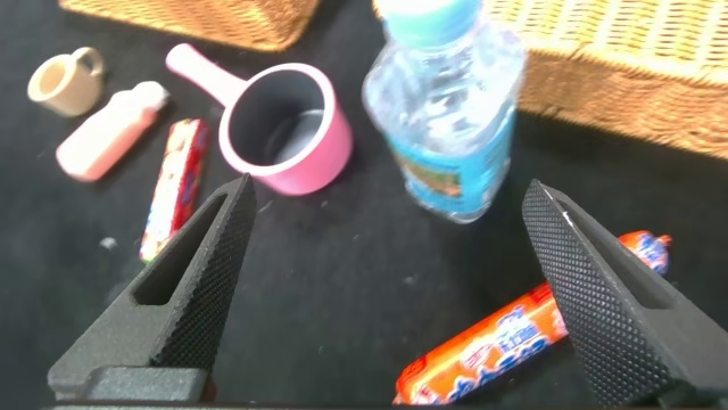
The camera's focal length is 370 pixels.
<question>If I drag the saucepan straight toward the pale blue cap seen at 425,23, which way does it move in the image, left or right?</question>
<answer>right</answer>
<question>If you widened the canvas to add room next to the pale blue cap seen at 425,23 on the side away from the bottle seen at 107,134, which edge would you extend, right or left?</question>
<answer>right</answer>
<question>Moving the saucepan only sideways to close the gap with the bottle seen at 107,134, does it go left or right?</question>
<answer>left</answer>
